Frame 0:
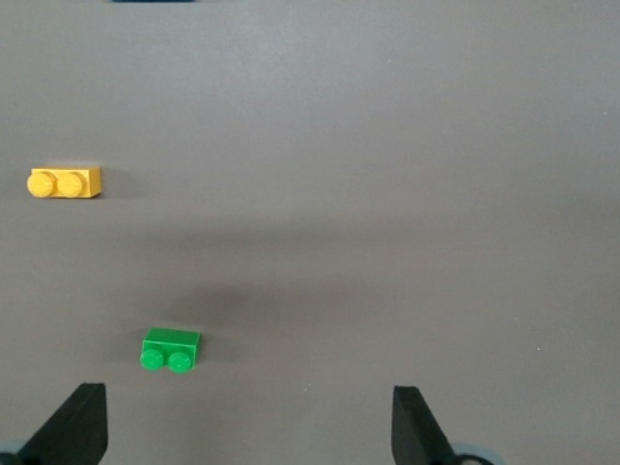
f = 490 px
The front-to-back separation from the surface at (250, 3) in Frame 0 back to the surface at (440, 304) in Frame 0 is 10.3 centimetres.
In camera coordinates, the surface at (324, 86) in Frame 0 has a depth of 54.9 centimetres.
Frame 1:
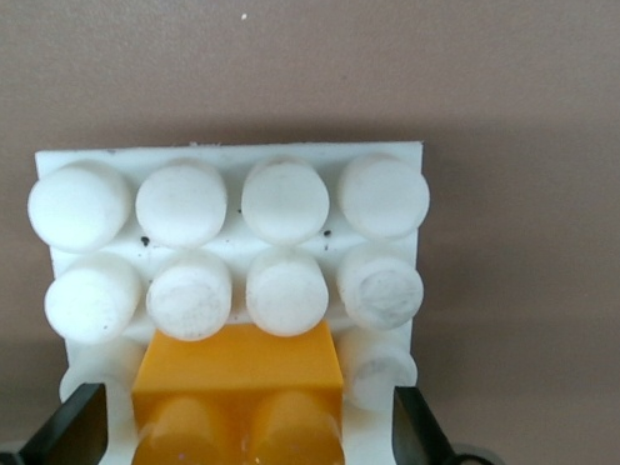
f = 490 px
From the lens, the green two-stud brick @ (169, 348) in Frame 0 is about 55.9 centimetres away.
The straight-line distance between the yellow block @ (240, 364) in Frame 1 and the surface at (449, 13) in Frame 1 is 13.0 centimetres.
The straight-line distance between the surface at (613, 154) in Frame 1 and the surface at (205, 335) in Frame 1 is 15.7 centimetres.
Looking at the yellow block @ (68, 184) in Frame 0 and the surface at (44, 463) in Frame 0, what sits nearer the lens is the surface at (44, 463) in Frame 0.
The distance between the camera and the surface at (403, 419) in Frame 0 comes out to 14.0 centimetres.
